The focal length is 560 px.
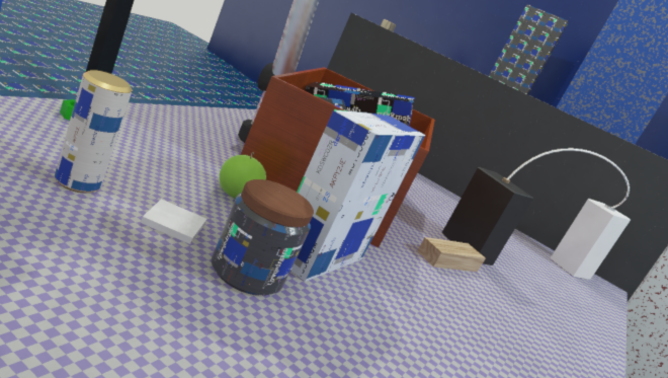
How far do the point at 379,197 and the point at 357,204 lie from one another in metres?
0.06

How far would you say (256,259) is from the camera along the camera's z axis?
0.58 m

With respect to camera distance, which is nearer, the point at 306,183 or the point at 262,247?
the point at 262,247

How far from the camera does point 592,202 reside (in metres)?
1.20

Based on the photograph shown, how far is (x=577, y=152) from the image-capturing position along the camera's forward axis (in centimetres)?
129.4

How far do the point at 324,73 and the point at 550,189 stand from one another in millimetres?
589

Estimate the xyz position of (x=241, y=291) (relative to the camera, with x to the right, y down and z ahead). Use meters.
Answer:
(-0.099, 0.109, 0.599)

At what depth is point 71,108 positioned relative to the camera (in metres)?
0.81

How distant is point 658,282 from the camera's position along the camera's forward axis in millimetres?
1801

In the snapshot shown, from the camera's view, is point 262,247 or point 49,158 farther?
point 49,158

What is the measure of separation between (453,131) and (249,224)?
0.94 m

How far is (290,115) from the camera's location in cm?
85.7

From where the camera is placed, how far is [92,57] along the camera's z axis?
2.64m

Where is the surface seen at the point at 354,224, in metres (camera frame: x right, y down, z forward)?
(0.026, 0.045, 0.714)

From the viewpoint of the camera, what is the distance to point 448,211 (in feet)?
4.13

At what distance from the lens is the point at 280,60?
102.7cm

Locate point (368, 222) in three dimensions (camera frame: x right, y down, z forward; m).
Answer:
(0.046, 0.045, 0.754)

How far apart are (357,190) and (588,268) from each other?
766mm

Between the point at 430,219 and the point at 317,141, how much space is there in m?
0.38

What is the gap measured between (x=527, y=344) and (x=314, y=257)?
1.135 ft
